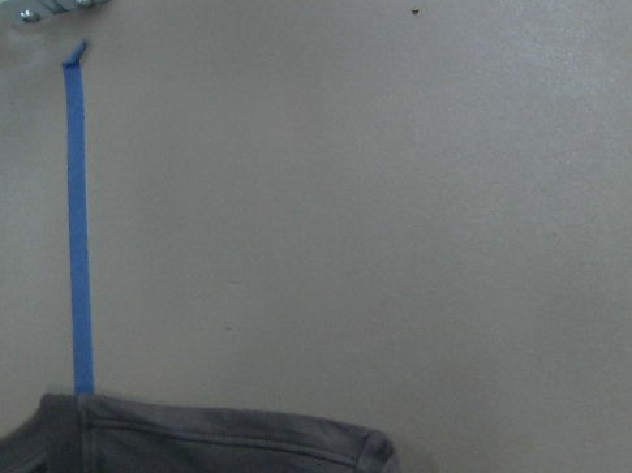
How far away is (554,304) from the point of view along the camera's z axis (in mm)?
248

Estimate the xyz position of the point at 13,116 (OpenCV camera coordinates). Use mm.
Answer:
(-165, -66, 339)

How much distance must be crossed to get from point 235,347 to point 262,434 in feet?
0.13

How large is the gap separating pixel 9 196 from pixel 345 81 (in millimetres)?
187

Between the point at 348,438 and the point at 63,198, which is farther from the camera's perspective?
the point at 63,198

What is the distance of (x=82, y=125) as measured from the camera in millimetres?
327

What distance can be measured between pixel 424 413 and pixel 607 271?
97mm

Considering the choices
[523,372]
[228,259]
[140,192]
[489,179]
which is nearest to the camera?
[523,372]

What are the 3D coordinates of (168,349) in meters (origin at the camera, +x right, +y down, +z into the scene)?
(-0.068, 0.053, 0.287)

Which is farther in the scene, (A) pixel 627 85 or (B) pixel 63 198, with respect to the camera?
(B) pixel 63 198

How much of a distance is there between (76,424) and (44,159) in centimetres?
13.7

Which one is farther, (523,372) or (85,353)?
(85,353)

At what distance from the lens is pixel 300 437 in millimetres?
262

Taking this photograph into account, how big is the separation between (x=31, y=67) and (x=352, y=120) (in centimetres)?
18.6

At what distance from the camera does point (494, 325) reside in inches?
9.94

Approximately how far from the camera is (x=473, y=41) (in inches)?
11.13

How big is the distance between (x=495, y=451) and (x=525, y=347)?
0.144 ft

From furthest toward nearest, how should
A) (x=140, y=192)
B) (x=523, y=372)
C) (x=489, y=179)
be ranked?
(x=140, y=192)
(x=489, y=179)
(x=523, y=372)

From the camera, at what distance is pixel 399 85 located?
0.943ft

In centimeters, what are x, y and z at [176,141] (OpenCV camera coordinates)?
(-7.1, -4.8, 31.0)

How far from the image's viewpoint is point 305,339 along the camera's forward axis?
0.27 metres

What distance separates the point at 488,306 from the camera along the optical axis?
10.03 inches

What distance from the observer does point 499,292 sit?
0.26 m
